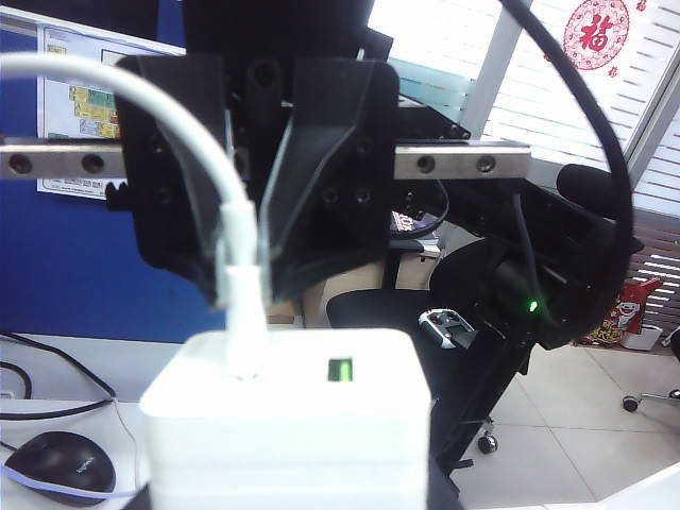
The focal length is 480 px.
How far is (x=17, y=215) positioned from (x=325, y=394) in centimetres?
71.9

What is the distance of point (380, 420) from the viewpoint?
0.071 m

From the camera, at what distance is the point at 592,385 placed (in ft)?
7.501

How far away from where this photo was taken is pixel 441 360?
4.845ft

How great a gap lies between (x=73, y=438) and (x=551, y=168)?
6.644ft

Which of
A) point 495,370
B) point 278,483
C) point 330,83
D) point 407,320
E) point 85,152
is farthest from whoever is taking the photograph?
point 407,320

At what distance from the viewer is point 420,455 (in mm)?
74

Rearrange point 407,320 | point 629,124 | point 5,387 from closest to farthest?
point 5,387 < point 407,320 < point 629,124

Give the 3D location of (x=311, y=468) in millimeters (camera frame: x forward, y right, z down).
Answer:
(72, -6, 32)

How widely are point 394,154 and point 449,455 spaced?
1.470 ft

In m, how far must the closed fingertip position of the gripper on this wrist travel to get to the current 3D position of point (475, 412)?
0.442

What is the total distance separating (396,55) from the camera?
1.742 metres

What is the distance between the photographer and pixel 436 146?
171mm

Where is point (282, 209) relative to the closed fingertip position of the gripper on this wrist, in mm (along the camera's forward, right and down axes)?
(35, -9, -51)

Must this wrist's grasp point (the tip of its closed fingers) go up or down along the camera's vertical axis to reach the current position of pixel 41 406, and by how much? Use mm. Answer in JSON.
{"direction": "down", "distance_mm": 143}

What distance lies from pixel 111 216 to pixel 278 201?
0.624m

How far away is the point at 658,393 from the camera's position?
7.751ft

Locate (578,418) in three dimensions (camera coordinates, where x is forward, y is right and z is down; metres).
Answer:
(2.033, 0.961, 0.678)

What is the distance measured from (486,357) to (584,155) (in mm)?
1895

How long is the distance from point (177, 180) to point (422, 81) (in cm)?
180.5

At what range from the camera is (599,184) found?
1.515 m

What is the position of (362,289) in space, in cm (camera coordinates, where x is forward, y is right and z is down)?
(184.7, 5.3, 12.8)

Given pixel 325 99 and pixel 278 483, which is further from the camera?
pixel 325 99

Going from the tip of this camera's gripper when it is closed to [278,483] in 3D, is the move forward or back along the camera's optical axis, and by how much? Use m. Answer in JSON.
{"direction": "back", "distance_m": 0.022}

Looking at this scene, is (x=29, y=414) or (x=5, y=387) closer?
(x=29, y=414)

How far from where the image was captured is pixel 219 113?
0.131 metres
